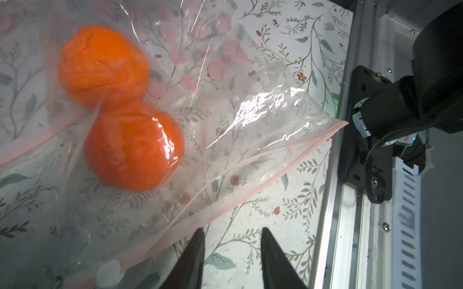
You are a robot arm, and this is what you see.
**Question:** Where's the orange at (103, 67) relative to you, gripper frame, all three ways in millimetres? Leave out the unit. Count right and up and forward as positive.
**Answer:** (-100, +81, +77)

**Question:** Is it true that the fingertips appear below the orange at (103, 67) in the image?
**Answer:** yes

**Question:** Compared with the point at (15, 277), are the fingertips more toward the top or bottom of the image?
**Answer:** top

